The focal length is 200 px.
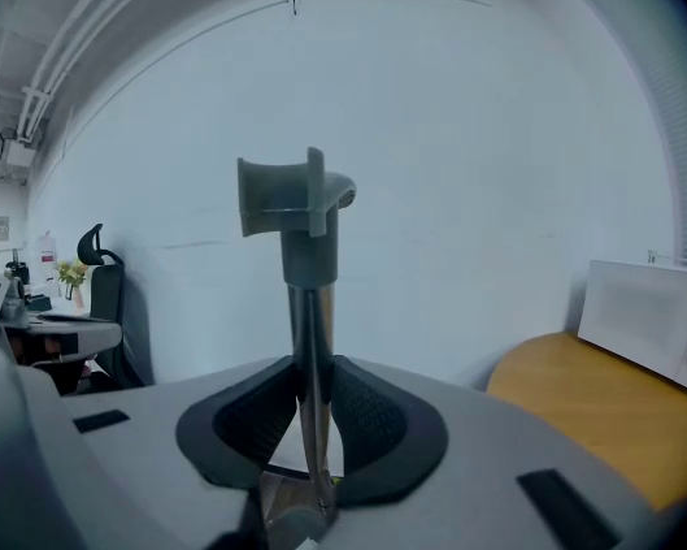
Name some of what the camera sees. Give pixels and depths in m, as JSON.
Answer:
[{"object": "dustpan", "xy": [313, 278], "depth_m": 0.080}]

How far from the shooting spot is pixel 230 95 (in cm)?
43.3

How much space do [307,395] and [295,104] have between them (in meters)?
0.651

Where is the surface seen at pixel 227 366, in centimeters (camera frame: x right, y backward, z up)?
(-37.9, -56.1, -31.2)

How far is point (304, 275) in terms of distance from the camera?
0.262 feet

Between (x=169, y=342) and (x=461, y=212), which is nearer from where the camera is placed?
(x=461, y=212)

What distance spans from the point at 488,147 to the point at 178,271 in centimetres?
102.0

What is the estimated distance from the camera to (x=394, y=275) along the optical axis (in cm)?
48.7

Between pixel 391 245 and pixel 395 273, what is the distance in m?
0.071

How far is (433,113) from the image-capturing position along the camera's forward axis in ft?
1.370

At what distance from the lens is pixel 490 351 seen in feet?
1.652

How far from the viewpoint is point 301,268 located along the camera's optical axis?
79 millimetres

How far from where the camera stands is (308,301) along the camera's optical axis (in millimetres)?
82

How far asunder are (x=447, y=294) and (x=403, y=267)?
0.139 metres

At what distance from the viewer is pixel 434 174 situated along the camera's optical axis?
17.48 inches

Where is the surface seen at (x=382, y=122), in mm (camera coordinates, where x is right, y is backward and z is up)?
(111, -431, 391)

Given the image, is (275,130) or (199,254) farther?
(199,254)

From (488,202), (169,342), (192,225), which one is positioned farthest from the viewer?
(169,342)
